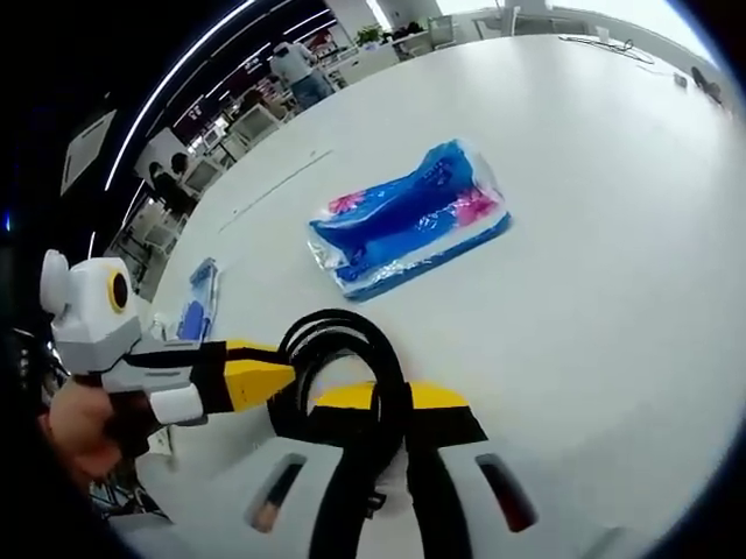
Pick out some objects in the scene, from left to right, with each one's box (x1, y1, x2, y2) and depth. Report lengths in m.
- blue plastic packet: [176, 259, 218, 341]; 0.253 m
- office chair: [181, 157, 223, 197]; 2.012 m
- office chair: [230, 105, 281, 147]; 1.914 m
- blue plastic package: [309, 140, 511, 300]; 0.181 m

